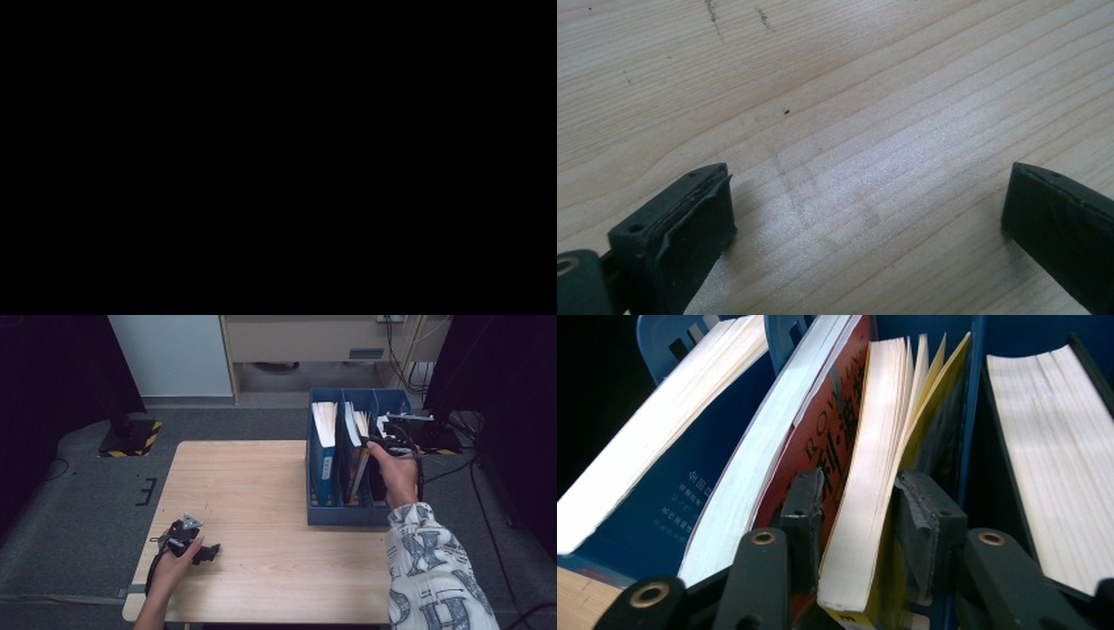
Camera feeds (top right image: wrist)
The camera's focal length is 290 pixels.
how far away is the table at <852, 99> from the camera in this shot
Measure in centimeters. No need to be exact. The camera is 12 centimeters from the table at <852, 99>.
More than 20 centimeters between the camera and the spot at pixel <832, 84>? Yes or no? no
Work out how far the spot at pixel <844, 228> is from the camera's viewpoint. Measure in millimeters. It's 98 millimeters away.
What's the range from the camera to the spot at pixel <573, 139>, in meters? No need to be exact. Depth: 0.11 meters.
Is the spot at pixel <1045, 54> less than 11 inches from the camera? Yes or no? yes
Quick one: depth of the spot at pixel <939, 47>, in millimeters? That's 125 millimeters.
